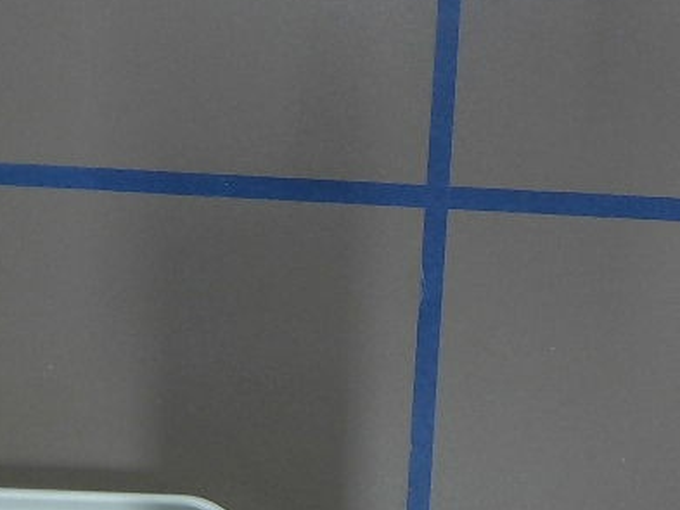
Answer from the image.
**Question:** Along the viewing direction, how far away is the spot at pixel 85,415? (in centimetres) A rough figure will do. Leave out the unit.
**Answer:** 36

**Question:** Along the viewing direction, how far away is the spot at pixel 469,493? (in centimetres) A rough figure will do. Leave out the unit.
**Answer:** 35

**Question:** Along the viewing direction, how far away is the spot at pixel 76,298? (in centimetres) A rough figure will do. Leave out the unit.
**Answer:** 37

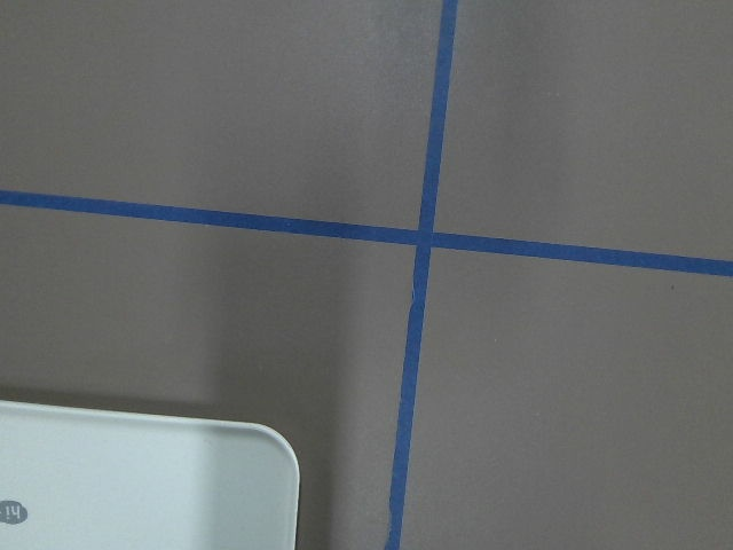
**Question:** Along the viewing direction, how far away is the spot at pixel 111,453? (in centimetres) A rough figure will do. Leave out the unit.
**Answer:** 36

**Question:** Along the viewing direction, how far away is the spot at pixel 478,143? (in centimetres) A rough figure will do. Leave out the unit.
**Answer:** 35

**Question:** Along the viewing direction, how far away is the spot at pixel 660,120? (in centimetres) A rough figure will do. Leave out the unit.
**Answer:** 35

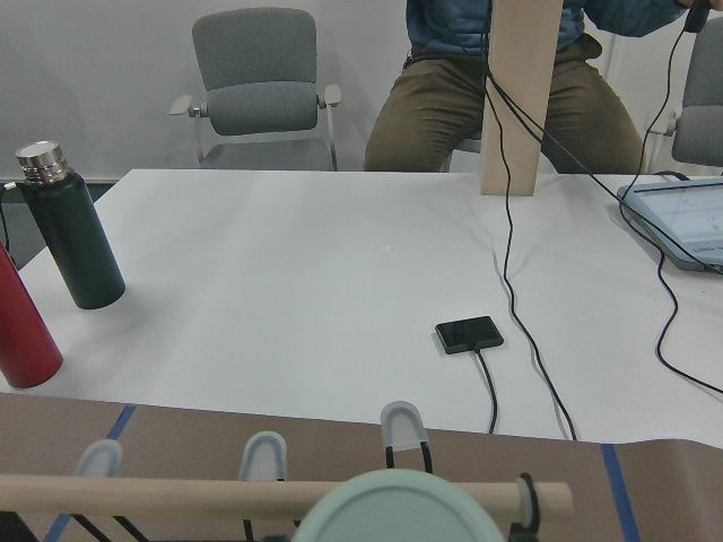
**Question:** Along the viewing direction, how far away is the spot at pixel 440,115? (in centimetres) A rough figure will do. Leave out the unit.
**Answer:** 114

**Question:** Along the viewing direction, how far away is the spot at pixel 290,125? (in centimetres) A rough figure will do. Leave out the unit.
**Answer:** 204

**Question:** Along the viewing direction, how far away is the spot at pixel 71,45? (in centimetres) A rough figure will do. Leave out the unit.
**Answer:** 217

